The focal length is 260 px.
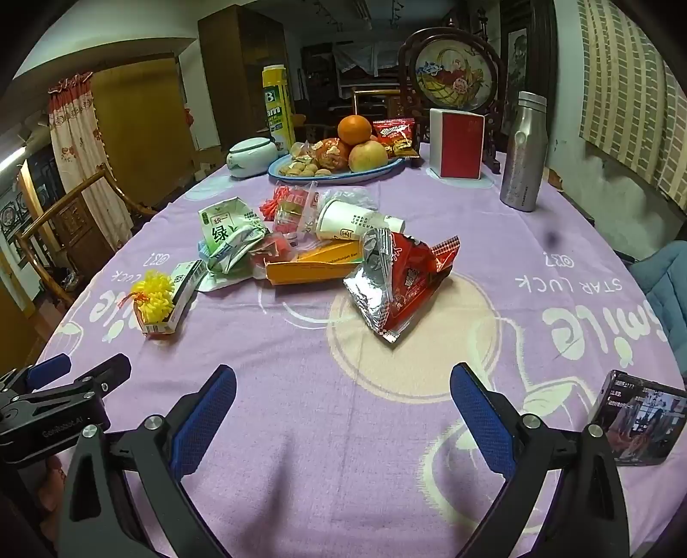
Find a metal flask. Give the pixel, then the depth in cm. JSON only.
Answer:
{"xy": [523, 155], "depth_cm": 31.8}

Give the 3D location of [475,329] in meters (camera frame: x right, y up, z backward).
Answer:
(0.115, -0.033, -0.212)

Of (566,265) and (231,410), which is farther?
(566,265)

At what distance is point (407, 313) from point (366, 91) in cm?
141.6

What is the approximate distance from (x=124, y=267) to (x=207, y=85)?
241.0 cm

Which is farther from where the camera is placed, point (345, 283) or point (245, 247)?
point (245, 247)

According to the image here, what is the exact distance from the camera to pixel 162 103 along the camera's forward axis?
144.4 cm

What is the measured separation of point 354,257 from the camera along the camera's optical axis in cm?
28.4

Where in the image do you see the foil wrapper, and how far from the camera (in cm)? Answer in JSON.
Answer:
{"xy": [395, 283], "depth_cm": 19.8}

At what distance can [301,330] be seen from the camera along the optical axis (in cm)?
23.1

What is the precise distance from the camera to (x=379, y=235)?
0.627 feet

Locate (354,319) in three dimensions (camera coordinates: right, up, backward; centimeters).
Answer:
(0.9, -2.5, -23.5)

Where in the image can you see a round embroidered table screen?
(451, 73)

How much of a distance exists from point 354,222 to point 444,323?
5.32 inches

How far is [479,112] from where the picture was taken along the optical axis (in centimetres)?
46.4

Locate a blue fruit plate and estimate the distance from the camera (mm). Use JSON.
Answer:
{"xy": [339, 177], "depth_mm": 454}

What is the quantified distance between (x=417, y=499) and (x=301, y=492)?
0.074 metres

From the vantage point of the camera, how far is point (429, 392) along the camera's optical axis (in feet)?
0.582

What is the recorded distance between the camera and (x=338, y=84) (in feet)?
12.619

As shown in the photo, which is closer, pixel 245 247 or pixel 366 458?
pixel 366 458

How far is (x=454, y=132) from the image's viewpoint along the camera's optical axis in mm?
414
